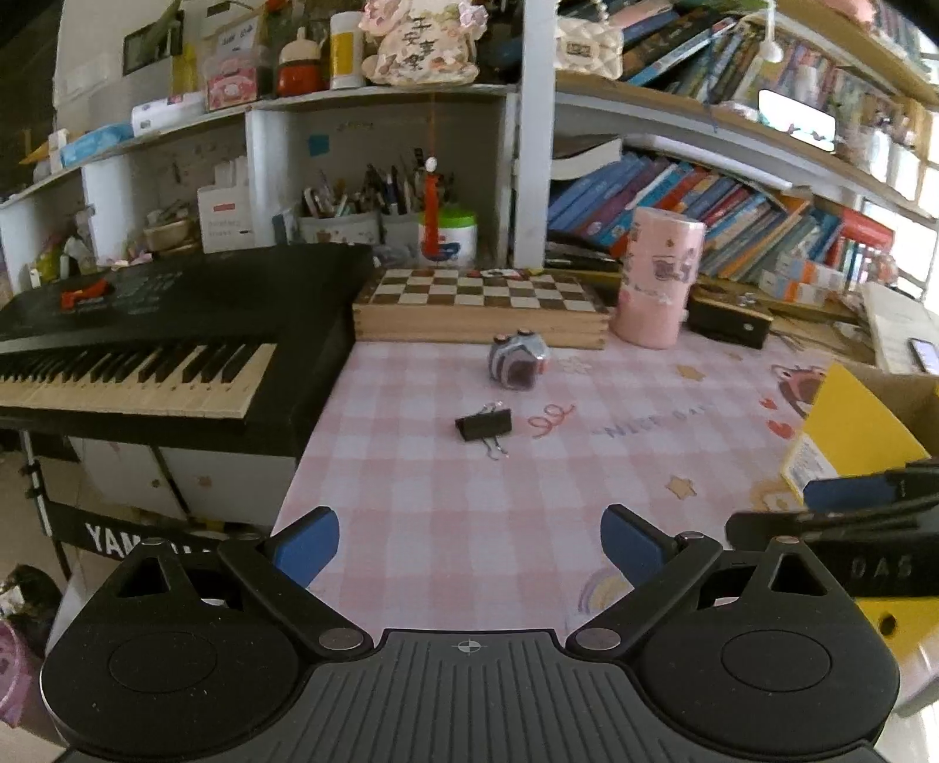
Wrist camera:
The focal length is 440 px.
In which direction, rightward or leftward from the camera, would a sideways sweep of the tall pink cylinder at 661,276 bring it into contact with the black binder clip? Return JSON. -> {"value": "leftward"}
If the black binder clip is to end up where the tall pink cylinder at 661,276 is now, must it go right or left in the camera view? Return JSON. -> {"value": "right"}
